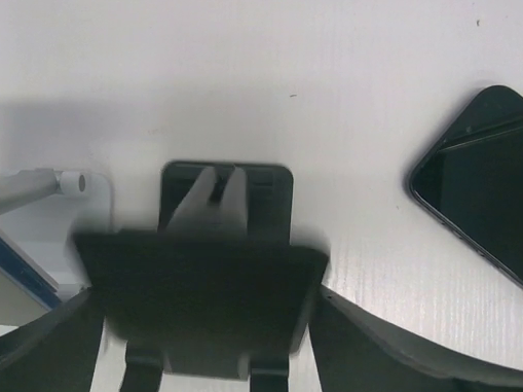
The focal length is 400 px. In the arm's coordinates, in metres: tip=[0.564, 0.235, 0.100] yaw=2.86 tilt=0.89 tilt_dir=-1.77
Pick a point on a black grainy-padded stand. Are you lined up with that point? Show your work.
Black grainy-padded stand: pixel (208, 296)
Spot straight below the gripper: (204, 293)
Offset right in the image ≈ 0.004 m
Offset up in the image ≈ 0.001 m
Image right, in the arm's axes = (cos(yaw), sin(yaw)) = (cos(2.86), sin(2.86)) = (-0.961, 0.278)
Image up, in the arm's axes = (-sin(yaw), cos(yaw)) = (-0.278, -0.961)
Move = offset right · image right + offset up · image up = 0.004 · (-0.961, 0.278) + 0.001 · (-0.278, -0.961) = (-0.004, 0.000) m
Target = tip + move = (0.564, 0.235) + (-0.004, 0.000) = (0.560, 0.235) m
Distance to move = √((-0.004)² + 0.000²) = 0.004 m
Lined up (within 0.02 m)? 0.004 < 0.02, so yes
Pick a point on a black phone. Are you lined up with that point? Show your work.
Black phone: pixel (475, 181)
Spot straight below the gripper: (204, 293)
Offset right in the image ≈ 0.133 m
Offset up in the image ≈ 0.050 m
Image right, in the arm's axes = (cos(yaw), sin(yaw)) = (cos(2.86), sin(2.86)) = (-0.961, 0.278)
Image up, in the arm's axes = (-sin(yaw), cos(yaw)) = (-0.278, -0.961)
Move = offset right · image right + offset up · image up = 0.133 · (-0.961, 0.278) + 0.050 · (-0.278, -0.961) = (-0.142, -0.011) m
Target = tip + move = (0.564, 0.235) + (-0.142, -0.011) = (0.422, 0.224) m
Distance to move = √((-0.142)² + (-0.011)²) = 0.142 m
Lined up (within 0.02 m)? 0.142 ≥ 0.02, so no
